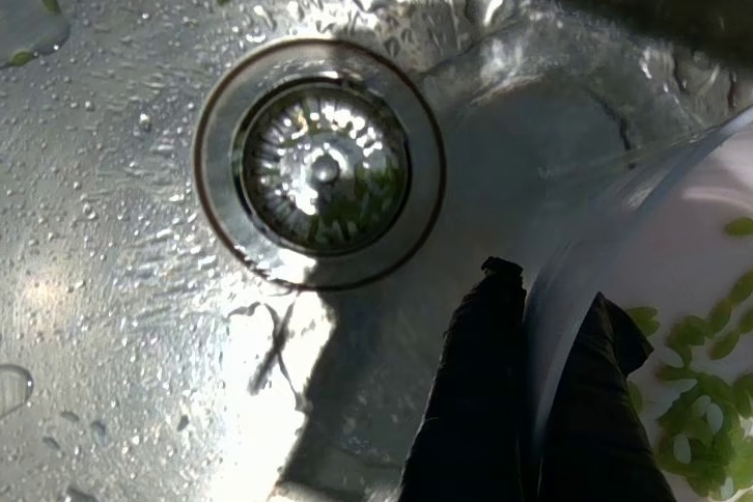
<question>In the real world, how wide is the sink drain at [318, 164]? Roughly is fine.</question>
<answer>About 12 centimetres.</answer>
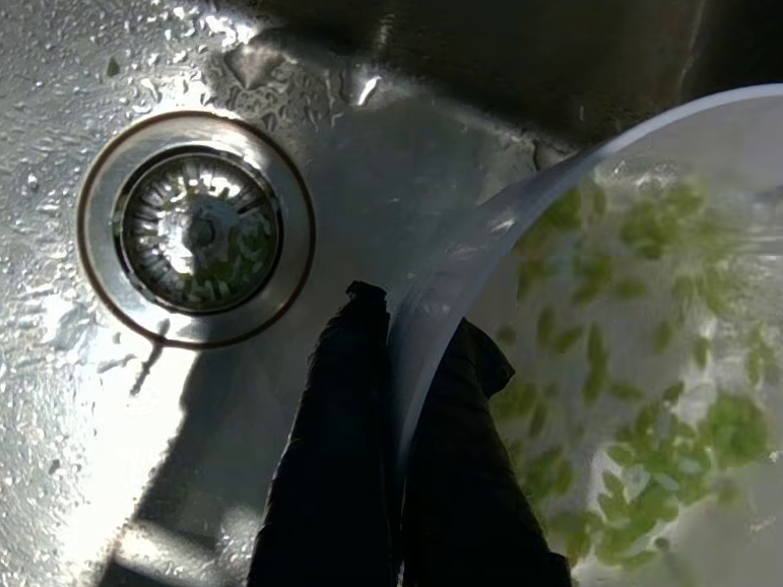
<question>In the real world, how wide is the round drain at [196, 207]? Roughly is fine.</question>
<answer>About 12 centimetres.</answer>
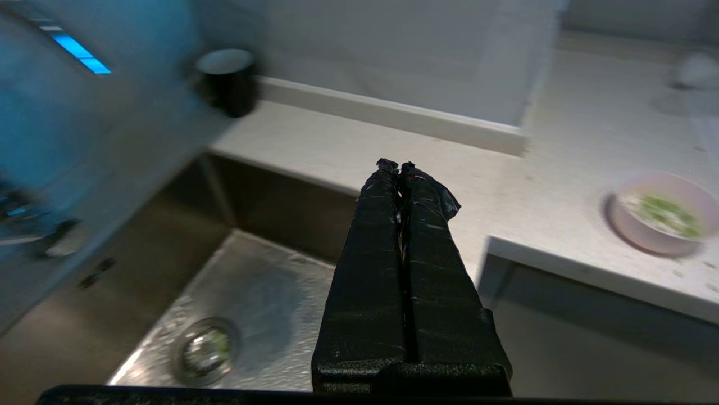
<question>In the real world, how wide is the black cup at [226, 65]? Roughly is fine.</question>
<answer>About 9 centimetres.</answer>
